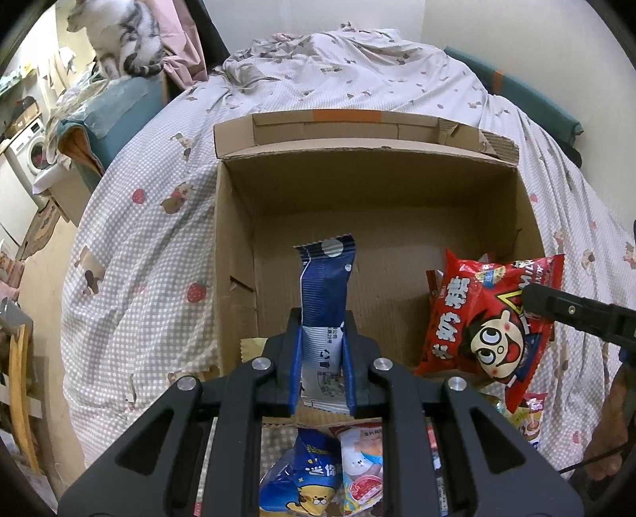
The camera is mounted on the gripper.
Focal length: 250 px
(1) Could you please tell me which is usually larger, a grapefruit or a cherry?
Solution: A grapefruit
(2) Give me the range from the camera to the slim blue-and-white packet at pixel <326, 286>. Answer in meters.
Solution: 0.102 m
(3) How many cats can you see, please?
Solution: One cat
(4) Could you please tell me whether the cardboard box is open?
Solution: Yes, the cardboard box is open.
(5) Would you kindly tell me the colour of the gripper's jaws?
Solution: Black
